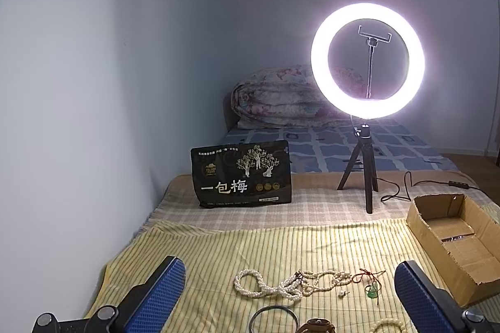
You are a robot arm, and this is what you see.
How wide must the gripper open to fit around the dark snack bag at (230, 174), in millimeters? around 147 millimeters
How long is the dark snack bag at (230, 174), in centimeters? around 23.6 centimeters
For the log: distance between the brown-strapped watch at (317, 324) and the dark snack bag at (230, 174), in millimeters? around 398 millimeters
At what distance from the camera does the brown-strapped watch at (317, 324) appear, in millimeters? around 307 millimeters
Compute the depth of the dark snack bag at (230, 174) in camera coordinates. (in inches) around 23.3 inches
